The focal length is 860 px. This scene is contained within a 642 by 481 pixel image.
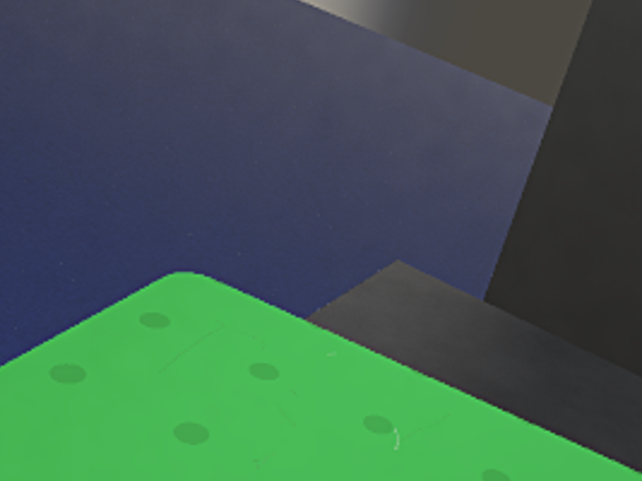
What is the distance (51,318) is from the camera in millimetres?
1860

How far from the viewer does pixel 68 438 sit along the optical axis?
10.79 inches

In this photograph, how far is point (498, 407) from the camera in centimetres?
34.1

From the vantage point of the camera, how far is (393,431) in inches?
12.23

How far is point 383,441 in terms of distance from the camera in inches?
11.98

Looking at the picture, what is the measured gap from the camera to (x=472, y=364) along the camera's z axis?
1.204 feet

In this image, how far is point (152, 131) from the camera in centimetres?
291.3
